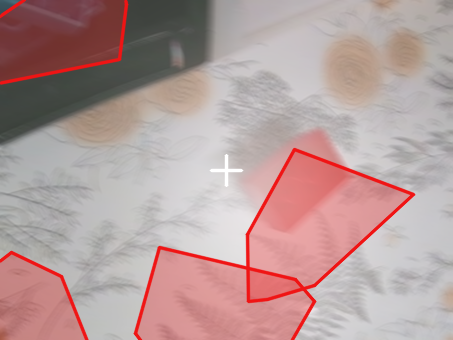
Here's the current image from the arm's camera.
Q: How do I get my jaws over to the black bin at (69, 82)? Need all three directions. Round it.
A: 6 cm to the left, 2 cm up, 10 cm forward
